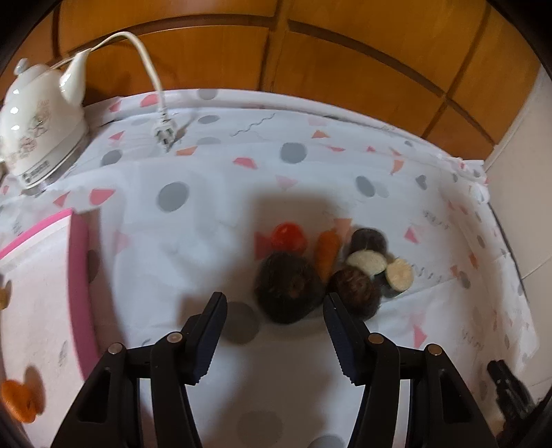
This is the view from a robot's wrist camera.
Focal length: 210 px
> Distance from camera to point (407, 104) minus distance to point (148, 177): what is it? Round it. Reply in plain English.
Point (407, 104) is 5 inches farther back.
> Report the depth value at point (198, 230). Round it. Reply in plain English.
Roughly 6 inches.
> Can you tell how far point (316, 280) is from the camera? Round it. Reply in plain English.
Around 5 inches.
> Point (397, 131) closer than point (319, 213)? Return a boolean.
False
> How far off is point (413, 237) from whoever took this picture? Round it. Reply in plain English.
Somewhere near 9 inches.
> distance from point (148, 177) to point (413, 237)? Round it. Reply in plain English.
Somewhere around 12 inches.
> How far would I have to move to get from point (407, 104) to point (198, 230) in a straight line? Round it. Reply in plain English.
Just about 17 inches.
